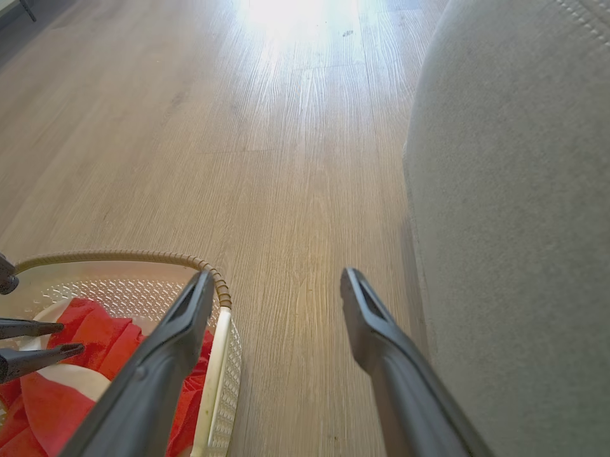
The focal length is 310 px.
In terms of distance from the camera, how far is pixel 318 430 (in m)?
0.353

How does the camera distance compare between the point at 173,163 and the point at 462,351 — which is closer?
the point at 462,351

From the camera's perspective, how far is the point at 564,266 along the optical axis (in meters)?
0.142

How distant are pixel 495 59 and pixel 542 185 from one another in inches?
4.04

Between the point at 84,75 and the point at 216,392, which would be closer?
the point at 216,392

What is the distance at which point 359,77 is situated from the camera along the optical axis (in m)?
0.765

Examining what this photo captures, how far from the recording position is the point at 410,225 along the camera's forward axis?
51.0 centimetres

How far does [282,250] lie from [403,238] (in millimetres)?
185

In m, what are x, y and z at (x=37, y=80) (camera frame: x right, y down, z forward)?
(-0.903, -0.503, 0.961)

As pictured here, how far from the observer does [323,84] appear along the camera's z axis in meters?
0.759

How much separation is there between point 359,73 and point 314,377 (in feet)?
2.256

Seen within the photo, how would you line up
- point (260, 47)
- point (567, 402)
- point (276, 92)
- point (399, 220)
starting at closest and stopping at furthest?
point (567, 402), point (399, 220), point (276, 92), point (260, 47)

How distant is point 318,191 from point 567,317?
0.447 m

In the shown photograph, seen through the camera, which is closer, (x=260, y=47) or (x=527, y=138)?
(x=527, y=138)

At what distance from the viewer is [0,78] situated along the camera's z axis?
1016mm

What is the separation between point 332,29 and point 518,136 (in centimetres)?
90.7

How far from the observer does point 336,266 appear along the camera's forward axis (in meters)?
0.473

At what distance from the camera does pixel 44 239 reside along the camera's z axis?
552mm

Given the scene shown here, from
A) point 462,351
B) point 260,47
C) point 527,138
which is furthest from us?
point 260,47

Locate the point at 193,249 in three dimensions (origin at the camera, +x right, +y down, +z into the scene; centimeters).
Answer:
(-18.5, 3.5, 51.0)

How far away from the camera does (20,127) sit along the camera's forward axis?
2.645ft

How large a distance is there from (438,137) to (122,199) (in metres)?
0.567

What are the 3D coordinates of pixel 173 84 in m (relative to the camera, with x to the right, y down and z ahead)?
(-0.360, -0.399, 0.833)
